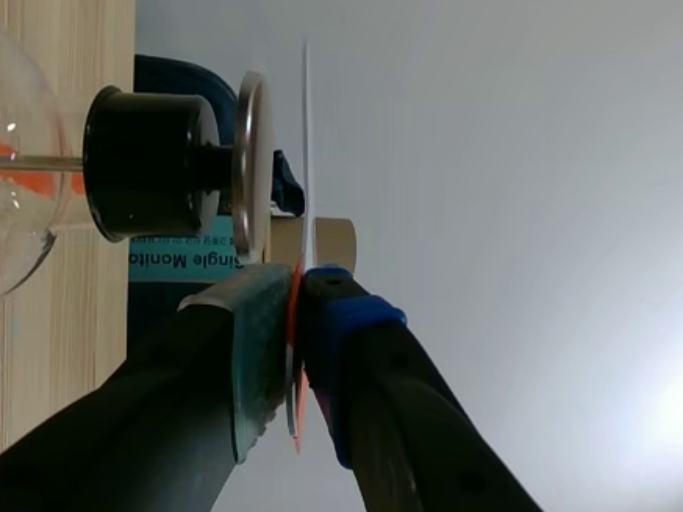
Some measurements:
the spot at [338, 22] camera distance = 94.1 centimeters
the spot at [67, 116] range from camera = 14.8 centimeters
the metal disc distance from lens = 14.0 centimeters
